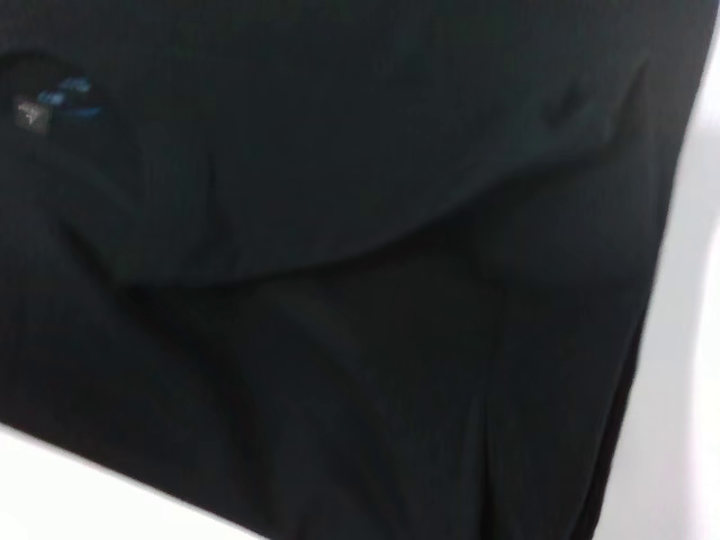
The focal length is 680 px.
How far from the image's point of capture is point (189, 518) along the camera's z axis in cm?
23.6

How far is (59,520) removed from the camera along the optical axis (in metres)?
0.25

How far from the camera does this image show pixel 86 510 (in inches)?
9.65
